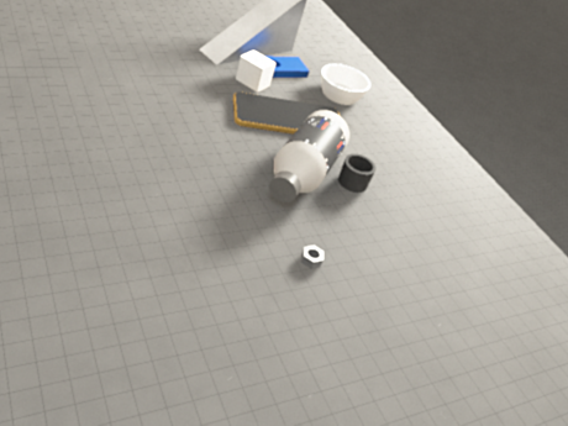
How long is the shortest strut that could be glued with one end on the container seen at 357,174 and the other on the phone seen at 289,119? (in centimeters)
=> 6cm
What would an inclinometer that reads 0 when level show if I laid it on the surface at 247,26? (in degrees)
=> 33°
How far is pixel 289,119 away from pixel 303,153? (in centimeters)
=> 14cm
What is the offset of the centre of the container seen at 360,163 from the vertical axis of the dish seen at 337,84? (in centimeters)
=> 20cm
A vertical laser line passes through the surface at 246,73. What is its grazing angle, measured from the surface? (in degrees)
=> 0°
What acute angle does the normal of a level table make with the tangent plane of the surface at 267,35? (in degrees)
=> 1°
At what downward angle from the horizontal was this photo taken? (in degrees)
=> 40°
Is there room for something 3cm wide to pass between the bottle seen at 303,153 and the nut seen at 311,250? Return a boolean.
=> True
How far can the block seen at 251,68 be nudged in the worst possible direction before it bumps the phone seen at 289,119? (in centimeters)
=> 2cm
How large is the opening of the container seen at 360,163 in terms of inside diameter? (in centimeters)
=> 3cm
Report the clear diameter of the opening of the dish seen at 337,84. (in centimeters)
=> 7cm
